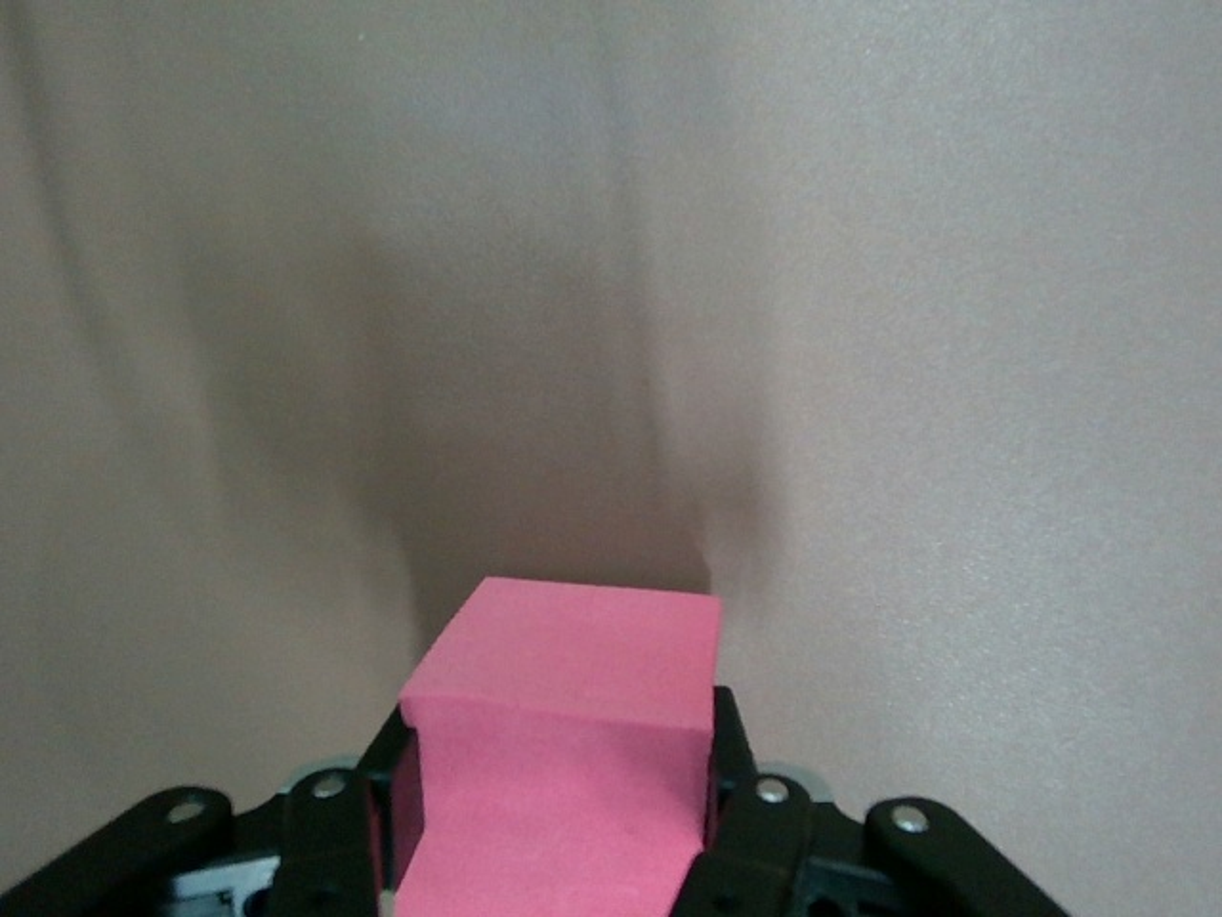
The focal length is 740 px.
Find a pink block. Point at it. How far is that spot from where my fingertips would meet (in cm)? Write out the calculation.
Where the fingertips would meet: at (570, 746), depth ≈ 16.4 cm
Pink block: at (558, 705), depth ≈ 13.4 cm
Ahead = object depth − fingertip depth = 13.4 − 16.4 = -3.0 cm
Right of the fingertips ≈ 0.0 cm
Down from the fingertips ≈ -1.9 cm
Distance = √(ahead² + right² + down²) = √((-3.0)² + 0.0² + (-1.9)²) = 3.6 cm
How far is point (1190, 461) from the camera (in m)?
0.163
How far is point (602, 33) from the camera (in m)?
0.171
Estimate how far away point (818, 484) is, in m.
0.179
